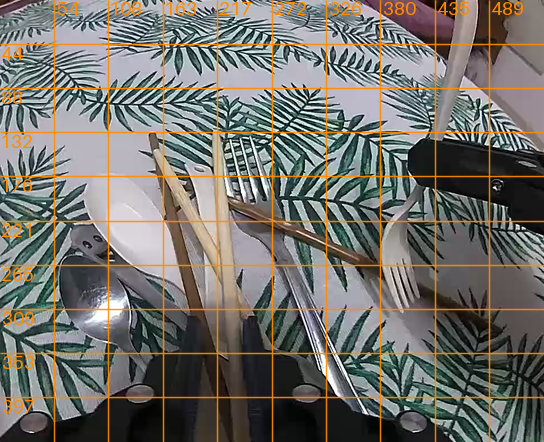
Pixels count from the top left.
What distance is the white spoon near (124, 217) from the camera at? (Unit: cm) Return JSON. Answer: {"answer_cm": 17}
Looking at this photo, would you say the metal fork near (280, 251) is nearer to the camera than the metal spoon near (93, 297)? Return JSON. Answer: {"answer": false}
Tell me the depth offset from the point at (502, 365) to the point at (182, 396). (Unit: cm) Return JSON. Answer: {"answer_cm": -9}
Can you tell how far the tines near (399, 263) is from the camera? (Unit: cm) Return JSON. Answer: {"answer_cm": 17}
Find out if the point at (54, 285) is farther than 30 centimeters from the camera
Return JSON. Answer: {"answer": false}
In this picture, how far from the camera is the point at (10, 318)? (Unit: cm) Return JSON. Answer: {"answer_cm": 13}
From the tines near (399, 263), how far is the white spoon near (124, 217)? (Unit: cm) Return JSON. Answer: {"answer_cm": 14}
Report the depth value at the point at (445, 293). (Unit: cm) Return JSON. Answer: {"answer_cm": 18}
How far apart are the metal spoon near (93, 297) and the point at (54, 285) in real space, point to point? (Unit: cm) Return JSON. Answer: {"answer_cm": 3}
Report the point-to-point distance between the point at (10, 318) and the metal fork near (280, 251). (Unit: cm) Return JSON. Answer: {"answer_cm": 15}
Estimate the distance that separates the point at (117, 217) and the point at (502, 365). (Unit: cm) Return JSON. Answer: {"answer_cm": 24}
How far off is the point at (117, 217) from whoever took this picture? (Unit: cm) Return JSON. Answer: {"answer_cm": 16}
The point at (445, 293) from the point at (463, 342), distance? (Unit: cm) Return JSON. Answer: {"answer_cm": 3}
